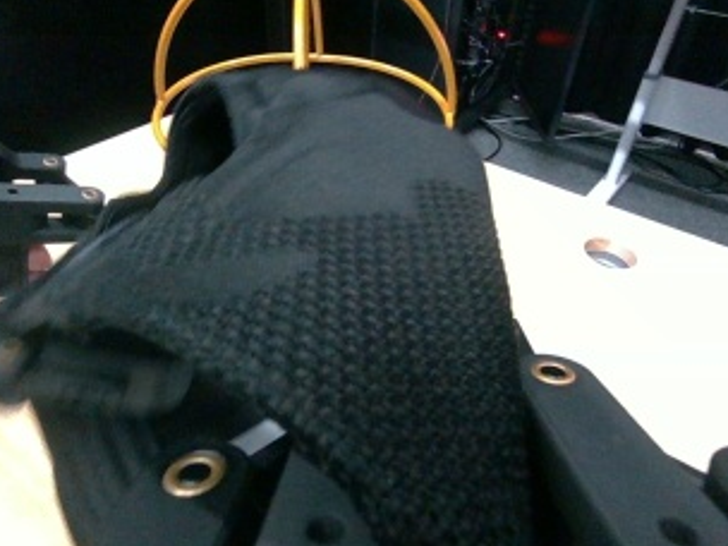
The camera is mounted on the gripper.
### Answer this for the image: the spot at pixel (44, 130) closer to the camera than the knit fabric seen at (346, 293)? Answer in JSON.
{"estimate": false}

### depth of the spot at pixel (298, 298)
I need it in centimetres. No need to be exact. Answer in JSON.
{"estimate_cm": 7}

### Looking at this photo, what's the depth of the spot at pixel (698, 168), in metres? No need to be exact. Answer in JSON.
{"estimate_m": 1.91}

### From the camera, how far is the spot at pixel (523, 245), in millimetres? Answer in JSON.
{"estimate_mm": 497}

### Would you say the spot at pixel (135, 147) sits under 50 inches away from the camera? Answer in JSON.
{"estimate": true}

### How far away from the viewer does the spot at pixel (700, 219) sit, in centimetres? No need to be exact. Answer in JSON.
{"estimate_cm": 166}

